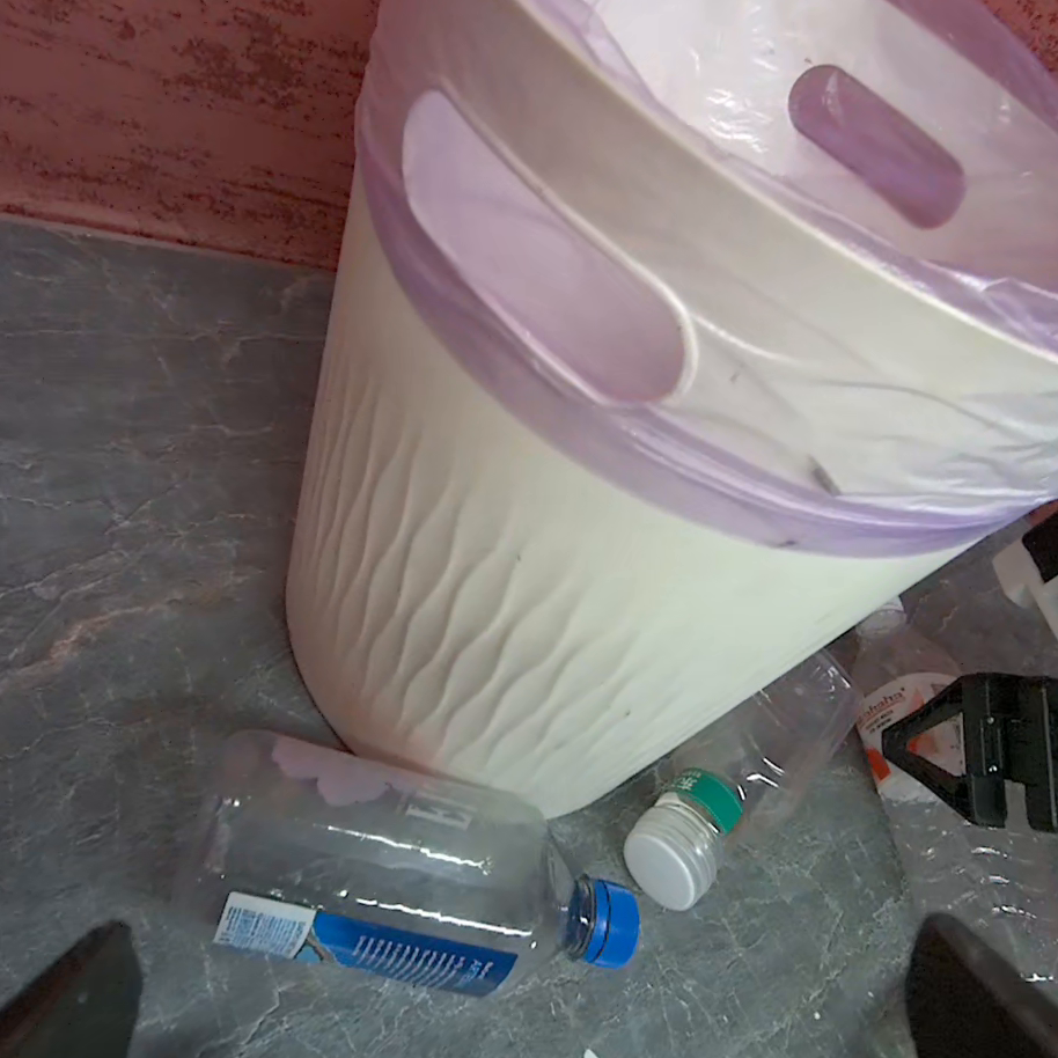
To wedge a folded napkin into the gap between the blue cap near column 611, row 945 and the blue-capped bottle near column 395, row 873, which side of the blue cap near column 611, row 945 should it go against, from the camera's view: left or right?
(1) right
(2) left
2
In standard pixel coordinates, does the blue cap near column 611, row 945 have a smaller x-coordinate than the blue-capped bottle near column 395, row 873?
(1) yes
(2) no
2
